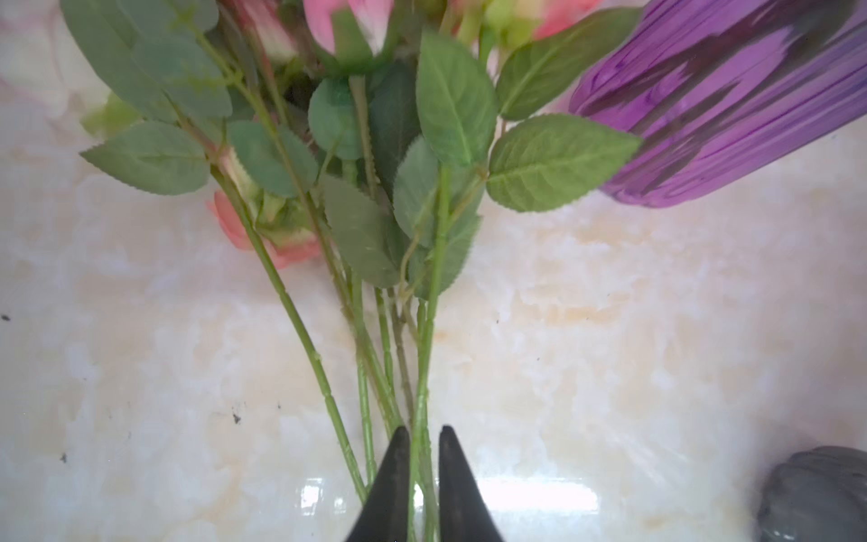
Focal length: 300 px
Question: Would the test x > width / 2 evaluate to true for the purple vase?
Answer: yes

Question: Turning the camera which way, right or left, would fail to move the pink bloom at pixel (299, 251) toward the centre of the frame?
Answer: right

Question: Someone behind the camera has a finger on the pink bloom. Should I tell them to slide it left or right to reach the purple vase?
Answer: right

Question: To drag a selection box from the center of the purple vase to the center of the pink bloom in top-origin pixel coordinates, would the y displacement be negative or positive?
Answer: positive

